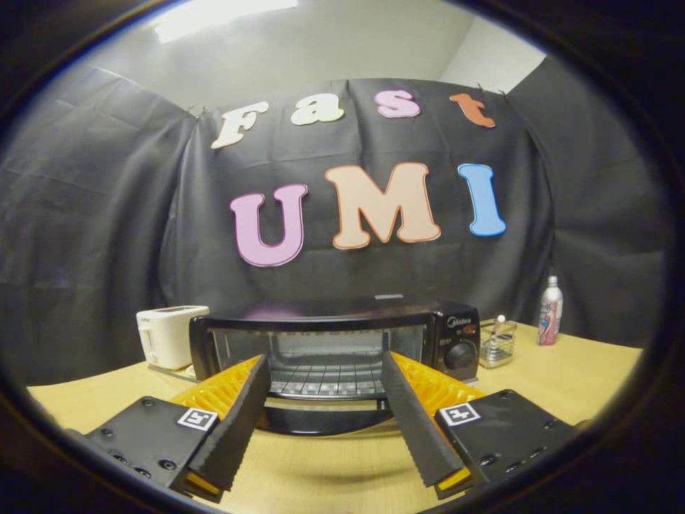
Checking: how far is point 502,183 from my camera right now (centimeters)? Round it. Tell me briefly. Measured from the camera, point 502,183 is 70 centimeters away.
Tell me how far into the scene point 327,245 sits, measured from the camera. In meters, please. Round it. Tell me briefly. Relative to the camera, point 327,245 sits at a depth of 0.72 meters.
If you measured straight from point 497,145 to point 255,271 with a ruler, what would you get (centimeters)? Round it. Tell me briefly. The distance separating point 497,145 and point 255,271 is roughly 113 centimeters.
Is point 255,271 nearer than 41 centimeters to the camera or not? No
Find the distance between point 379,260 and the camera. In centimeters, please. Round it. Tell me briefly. From where the picture was taken, point 379,260 is about 71 centimeters away.
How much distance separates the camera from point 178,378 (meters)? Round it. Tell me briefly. From where the picture was taken, point 178,378 is about 0.34 meters away.
